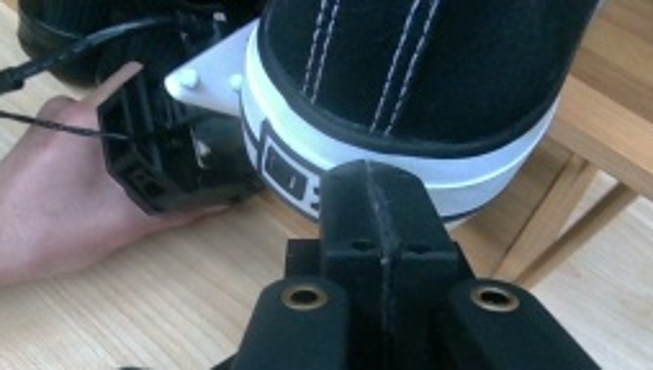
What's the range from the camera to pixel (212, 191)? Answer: 0.270 meters
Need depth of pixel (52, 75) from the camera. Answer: 0.392 meters
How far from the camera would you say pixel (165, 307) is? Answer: 0.317 meters
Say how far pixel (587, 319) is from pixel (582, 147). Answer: 0.216 meters
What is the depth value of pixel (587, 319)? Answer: 0.352 meters
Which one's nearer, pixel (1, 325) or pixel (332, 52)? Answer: Pixel (332, 52)
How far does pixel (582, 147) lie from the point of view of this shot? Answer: 0.177 meters
